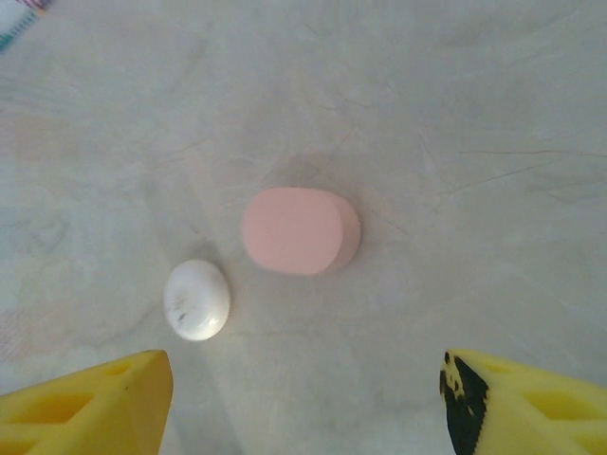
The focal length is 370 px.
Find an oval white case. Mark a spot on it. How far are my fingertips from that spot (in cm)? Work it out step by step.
Where the fingertips would meet: pixel (305, 369), depth ≈ 9.3 cm
Oval white case: pixel (197, 299), depth ≈ 22.0 cm
Ahead = object depth − fingertip depth = 22.0 − 9.3 = 12.7 cm
Right of the fingertips ≈ -6.1 cm
Down from the fingertips ≈ 0.6 cm
Total distance = √(ahead² + right² + down²) = √(12.7² + (-6.1)² + 0.6²) = 14.1 cm
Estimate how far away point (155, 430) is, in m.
0.085
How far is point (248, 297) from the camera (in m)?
0.223
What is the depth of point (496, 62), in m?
0.147
